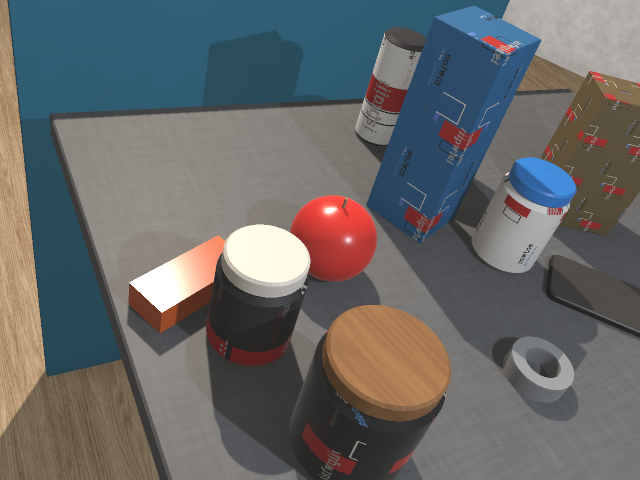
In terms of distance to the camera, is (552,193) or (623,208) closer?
(552,193)

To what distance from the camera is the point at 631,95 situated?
0.635m

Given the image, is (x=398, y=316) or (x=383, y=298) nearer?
(x=398, y=316)

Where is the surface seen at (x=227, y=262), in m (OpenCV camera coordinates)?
(-0.064, 0.015, 0.423)

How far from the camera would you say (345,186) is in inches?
26.89

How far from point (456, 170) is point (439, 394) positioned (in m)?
0.276

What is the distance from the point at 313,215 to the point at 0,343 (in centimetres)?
106.4

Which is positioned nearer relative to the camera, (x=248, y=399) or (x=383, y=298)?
(x=248, y=399)

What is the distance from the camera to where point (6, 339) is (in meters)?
1.322

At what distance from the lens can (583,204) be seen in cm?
70.2

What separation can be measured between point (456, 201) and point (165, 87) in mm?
517

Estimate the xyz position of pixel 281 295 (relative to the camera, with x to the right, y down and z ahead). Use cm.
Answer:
(-2.7, 3.8, 42.6)

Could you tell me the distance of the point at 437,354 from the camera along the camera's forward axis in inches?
15.27

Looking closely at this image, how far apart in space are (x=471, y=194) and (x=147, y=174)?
1.218 feet

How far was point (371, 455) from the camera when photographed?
1.240 feet

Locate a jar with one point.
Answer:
[523,215]

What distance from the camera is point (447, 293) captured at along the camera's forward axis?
0.591 metres

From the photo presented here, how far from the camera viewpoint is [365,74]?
110.5cm

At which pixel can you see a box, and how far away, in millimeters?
(449, 118), 557 millimeters
